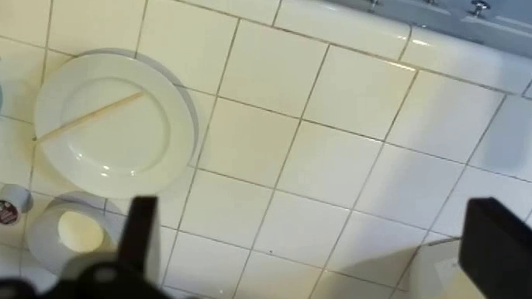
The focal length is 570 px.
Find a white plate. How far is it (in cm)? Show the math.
Pixel: (120, 155)
Edges: (57, 70), (170, 182)
Size in pixels = sqrt((170 - 57)**2 + (182 - 70)**2) = 159 px
Actual size ~ 20.6 cm
Depth = focal length * actual size / size in pixels = 570 * 20.6 / 159 = 73.8 cm
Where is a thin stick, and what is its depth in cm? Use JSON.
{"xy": [120, 103], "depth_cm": 72.9}
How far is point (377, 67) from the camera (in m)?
0.683
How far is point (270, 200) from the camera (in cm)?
79.1
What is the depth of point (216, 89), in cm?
71.9
